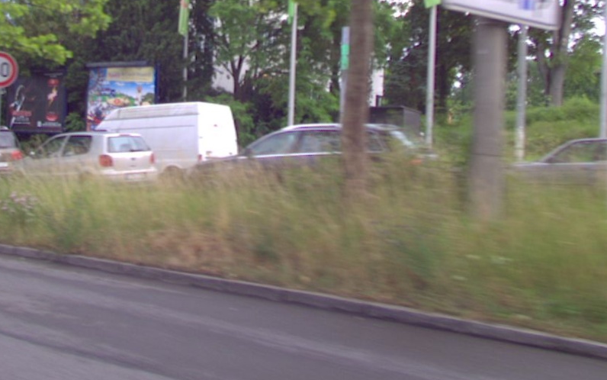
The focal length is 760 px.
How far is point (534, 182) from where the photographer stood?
9413mm

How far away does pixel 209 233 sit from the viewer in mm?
9749

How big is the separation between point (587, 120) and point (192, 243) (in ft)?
82.7

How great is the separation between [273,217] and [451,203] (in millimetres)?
2080

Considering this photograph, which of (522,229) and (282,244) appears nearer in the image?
(522,229)

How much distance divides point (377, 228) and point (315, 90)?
22.7 metres

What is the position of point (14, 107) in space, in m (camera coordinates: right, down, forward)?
(-12.62, -3.47, 31.72)

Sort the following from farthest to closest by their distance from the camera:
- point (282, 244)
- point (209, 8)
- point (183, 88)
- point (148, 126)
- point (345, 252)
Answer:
point (209, 8) > point (183, 88) > point (148, 126) > point (282, 244) > point (345, 252)

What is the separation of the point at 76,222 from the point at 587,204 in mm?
6431

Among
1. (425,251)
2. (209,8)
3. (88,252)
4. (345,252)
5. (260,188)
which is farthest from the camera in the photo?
(209,8)

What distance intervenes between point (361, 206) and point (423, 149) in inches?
38.2

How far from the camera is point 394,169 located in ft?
36.9

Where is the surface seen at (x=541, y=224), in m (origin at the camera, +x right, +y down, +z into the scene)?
(2.26, 0.31, 7.93)

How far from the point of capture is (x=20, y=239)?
11.3 meters

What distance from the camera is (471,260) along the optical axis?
7.54 meters

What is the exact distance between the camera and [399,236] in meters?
7.53

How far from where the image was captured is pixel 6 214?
38.6ft

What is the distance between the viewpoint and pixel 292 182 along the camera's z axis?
31.4 feet

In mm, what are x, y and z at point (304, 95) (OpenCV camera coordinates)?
(10, -3620, 30020)

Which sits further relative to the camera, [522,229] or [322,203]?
[322,203]

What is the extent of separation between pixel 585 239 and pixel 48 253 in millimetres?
6910

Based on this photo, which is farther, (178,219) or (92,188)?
(92,188)

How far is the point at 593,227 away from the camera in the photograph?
24.4 feet
